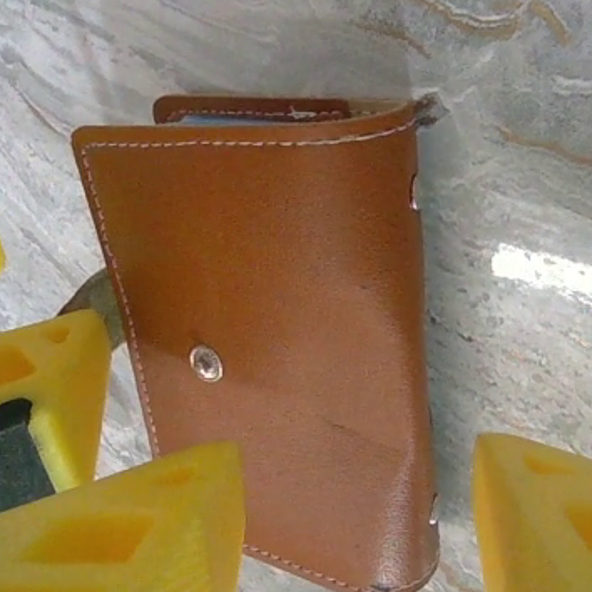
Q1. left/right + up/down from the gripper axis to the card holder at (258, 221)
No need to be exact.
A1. 2 centimeters left / 2 centimeters up

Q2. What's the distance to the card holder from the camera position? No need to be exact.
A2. 12 centimeters

